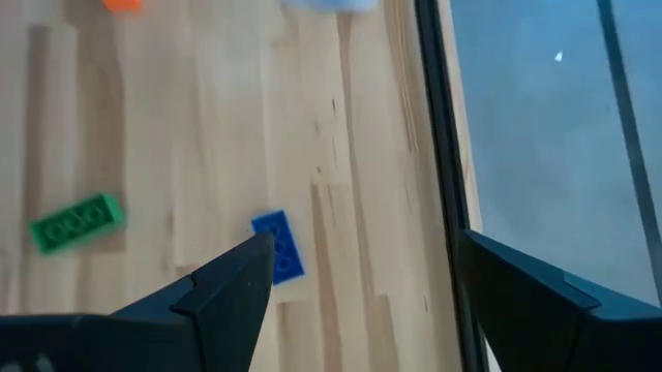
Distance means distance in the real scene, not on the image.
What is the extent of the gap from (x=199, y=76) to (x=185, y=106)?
0.035 m

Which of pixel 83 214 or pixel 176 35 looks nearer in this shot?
pixel 83 214

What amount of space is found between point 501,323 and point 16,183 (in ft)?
1.325

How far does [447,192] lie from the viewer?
1.195ft

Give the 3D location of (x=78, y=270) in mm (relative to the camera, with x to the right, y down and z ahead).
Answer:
(-237, 76, 303)

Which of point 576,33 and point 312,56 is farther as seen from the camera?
point 576,33

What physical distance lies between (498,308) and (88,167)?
0.364 meters

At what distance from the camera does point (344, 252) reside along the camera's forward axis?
34.3 centimetres

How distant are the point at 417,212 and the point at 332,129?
12.6 cm

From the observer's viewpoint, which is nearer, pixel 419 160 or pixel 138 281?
pixel 138 281

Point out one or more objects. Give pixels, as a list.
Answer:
- blue block [276, 246]

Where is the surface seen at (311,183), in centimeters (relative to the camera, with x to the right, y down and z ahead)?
(-2.6, -0.4, 34.7)

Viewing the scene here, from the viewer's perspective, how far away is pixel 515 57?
4.650 ft

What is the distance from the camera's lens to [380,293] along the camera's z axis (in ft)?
1.127

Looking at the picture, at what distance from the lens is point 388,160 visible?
36.2 cm

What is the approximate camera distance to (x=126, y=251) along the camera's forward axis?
312 mm

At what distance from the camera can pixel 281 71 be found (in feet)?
1.170

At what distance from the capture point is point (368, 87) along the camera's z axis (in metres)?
0.369
